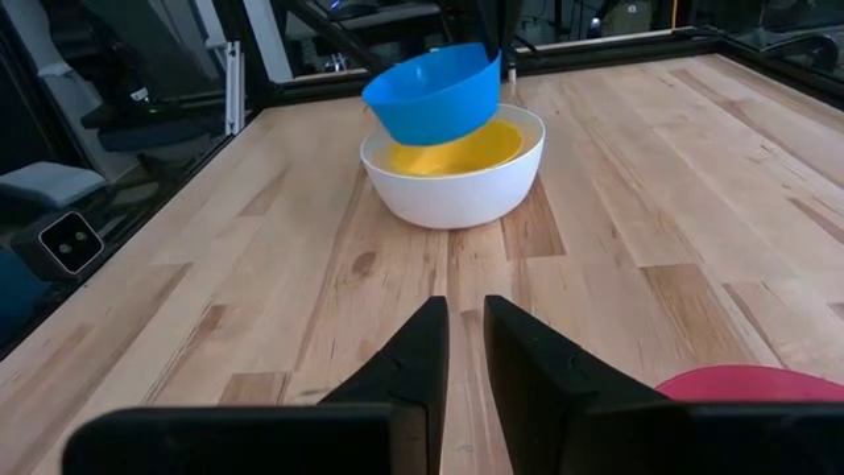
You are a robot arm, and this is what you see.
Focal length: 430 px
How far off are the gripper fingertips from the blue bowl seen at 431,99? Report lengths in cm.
It's 23.3 centimeters.
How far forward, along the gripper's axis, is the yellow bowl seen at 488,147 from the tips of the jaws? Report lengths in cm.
Still 31.4 centimeters.
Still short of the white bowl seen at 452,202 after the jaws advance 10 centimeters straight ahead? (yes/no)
Yes.
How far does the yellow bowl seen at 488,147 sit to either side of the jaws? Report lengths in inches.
Estimate: 1.9 inches to the right.
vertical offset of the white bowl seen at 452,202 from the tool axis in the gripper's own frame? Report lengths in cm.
You'd move 3.2 centimeters down.
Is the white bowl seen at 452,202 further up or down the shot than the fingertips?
In the shot, the white bowl seen at 452,202 appears further up.
